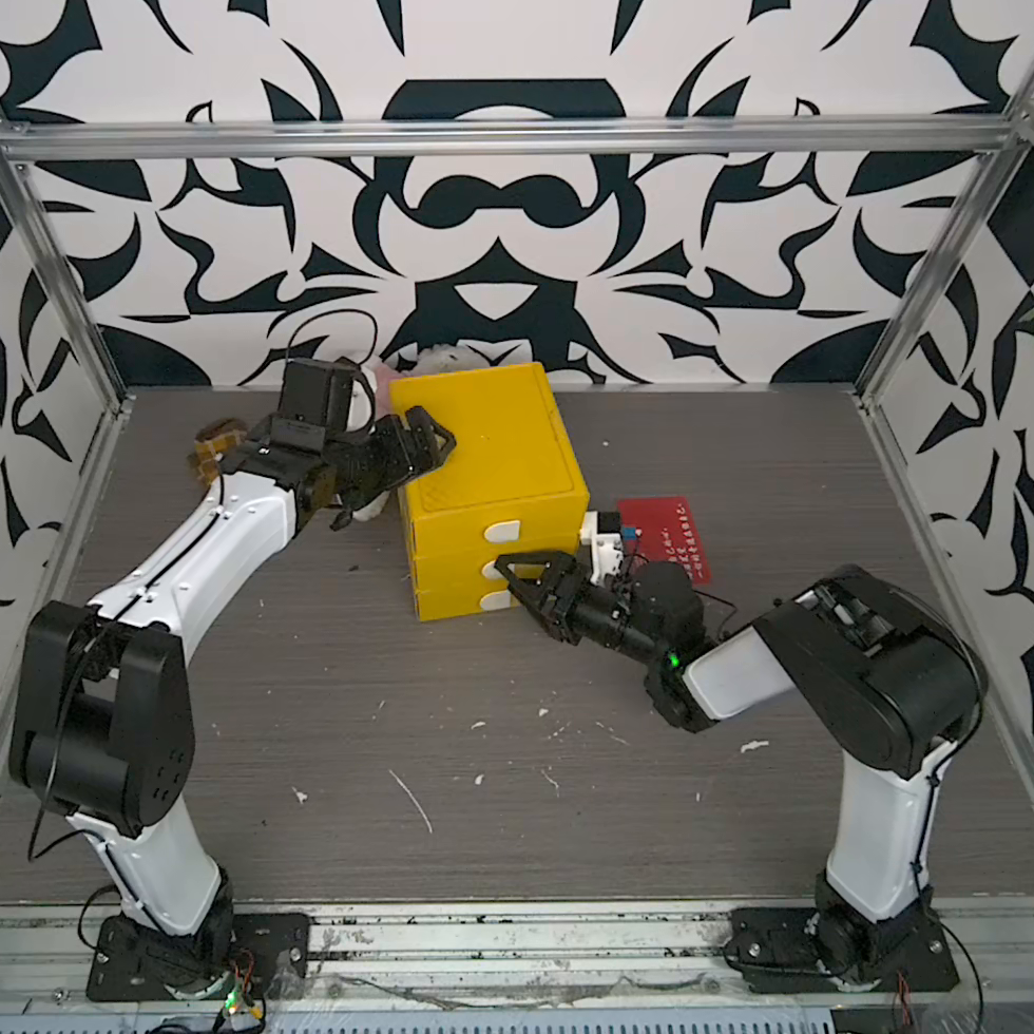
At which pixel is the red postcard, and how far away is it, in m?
(666, 531), 1.063 m
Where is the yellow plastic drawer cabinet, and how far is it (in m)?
(510, 481), 0.842 m
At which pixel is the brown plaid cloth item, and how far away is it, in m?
(205, 456), 1.126 m
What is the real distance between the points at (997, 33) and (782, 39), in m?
0.239
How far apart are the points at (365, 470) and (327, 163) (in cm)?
44.3
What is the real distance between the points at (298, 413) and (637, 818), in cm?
54.7
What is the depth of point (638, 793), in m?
0.856
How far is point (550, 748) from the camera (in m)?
0.885
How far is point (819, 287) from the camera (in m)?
1.137
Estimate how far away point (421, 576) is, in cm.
89.8
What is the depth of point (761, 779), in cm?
87.0
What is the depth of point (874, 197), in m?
1.034
